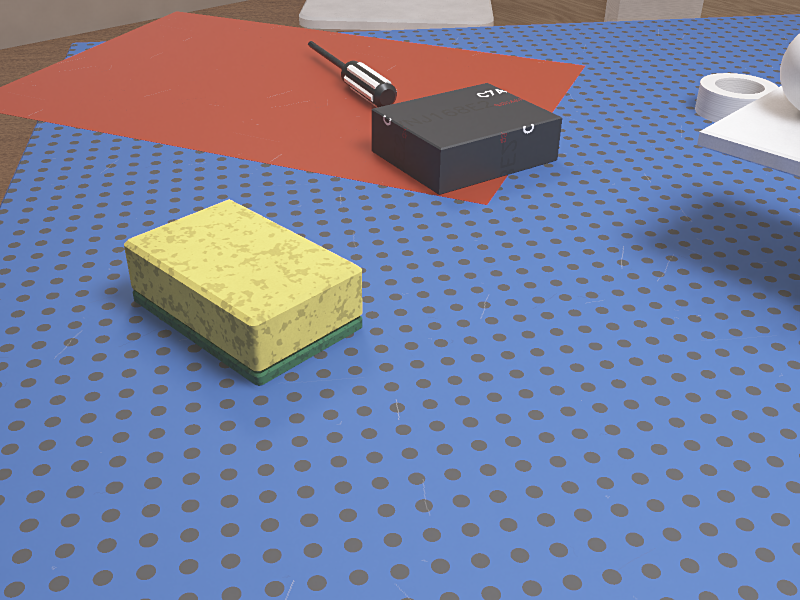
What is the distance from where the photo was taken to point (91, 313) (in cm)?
38.2

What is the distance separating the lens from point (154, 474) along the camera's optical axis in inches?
11.84

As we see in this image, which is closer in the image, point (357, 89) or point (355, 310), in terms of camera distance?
point (355, 310)

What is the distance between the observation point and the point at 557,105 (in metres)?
0.601

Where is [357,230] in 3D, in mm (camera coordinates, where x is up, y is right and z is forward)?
(36, -22, 448)

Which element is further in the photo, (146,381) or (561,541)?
(146,381)

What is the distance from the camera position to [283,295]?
1.112 ft

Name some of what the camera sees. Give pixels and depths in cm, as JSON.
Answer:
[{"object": "box", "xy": [465, 136], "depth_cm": 48.1}, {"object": "screwdriver", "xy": [362, 79], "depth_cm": 59.5}]

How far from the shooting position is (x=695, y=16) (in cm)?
281.8

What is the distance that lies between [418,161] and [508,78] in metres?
0.192

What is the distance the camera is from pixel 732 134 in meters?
0.381

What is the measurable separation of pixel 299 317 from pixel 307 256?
34mm

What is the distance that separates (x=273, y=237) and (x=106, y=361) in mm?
86

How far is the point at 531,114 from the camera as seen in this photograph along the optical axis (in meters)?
0.510

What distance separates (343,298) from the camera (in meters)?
0.357

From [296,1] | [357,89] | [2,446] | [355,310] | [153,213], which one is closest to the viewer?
[2,446]

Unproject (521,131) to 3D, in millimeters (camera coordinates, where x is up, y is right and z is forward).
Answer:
(95, 69, 495)

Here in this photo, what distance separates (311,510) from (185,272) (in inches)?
4.64
